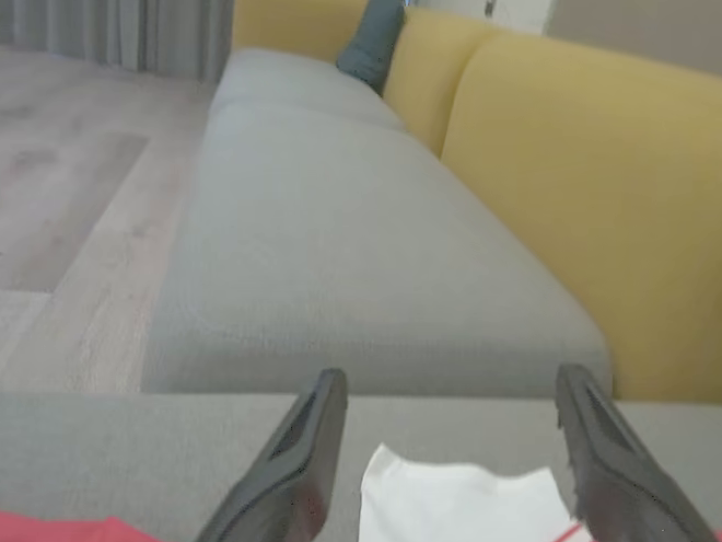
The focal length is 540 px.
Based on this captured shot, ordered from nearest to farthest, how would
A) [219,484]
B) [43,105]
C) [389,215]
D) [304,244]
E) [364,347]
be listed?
[219,484] < [364,347] < [304,244] < [389,215] < [43,105]

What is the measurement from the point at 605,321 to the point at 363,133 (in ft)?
2.766

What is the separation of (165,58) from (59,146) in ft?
5.637

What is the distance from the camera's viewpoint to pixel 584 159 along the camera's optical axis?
0.875 metres

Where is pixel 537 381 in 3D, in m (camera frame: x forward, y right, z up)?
(0.614, 0.212, -0.132)

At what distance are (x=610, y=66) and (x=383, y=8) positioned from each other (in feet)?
5.062

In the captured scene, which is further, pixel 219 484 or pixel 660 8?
pixel 660 8

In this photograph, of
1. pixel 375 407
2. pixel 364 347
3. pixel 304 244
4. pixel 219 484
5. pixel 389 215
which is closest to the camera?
pixel 219 484

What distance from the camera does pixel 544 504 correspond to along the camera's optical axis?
31.5 cm

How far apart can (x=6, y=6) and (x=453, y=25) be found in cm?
272.0

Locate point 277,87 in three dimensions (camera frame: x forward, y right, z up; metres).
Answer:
(1.721, -0.241, 0.543)

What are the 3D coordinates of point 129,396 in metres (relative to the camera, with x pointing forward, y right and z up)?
(0.418, -0.171, -0.095)

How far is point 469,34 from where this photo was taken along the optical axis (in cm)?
161.1

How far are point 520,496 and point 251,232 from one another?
19.59 inches

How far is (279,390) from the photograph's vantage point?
54.5 cm

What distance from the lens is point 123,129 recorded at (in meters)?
2.297

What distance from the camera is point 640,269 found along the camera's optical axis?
69.4 cm

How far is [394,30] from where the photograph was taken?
7.338 ft

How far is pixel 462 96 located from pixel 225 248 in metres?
1.022

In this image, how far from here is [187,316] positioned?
0.574 m

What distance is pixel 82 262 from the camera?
131.2 cm

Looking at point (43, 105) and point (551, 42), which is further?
point (43, 105)

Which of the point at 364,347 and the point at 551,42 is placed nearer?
the point at 364,347
